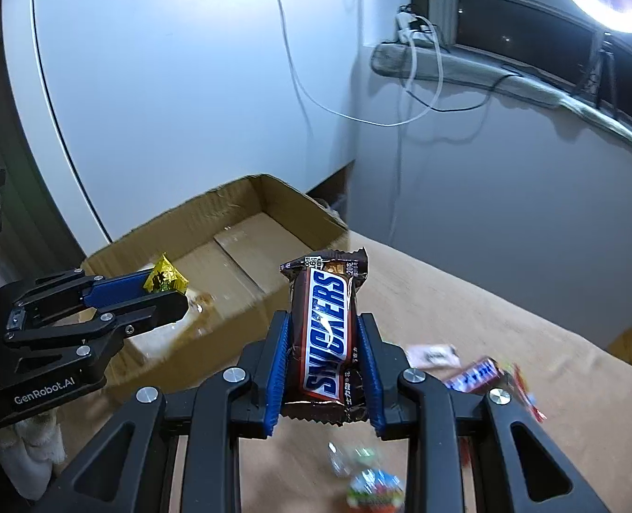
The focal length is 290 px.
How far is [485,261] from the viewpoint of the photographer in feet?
2.19

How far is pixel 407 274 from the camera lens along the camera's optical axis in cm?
30.1

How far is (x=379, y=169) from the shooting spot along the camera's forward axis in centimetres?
73.2

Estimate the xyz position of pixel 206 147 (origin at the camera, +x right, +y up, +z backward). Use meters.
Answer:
(-0.164, 0.161, -0.387)

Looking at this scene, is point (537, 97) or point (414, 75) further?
point (414, 75)

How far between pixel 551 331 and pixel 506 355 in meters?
0.07

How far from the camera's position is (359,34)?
1.700ft

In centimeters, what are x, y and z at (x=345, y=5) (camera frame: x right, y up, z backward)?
(6.1, 53.2, -43.8)

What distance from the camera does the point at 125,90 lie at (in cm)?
24.4

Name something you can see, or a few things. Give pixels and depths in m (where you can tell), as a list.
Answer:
- yellow packet (164, 276): 0.154 m
- round wrapped sweet (374, 497)
- tan tablecloth (576, 401)
- box (243, 214): 0.363 m

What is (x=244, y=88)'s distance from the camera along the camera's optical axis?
38.6 centimetres

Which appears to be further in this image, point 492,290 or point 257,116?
point 492,290

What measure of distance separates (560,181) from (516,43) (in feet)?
2.86

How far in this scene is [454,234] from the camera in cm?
69.1

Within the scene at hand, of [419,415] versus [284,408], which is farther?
[284,408]

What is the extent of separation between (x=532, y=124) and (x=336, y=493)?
2.146 feet

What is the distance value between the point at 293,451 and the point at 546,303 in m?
0.76

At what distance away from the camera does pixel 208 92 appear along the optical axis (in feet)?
1.12
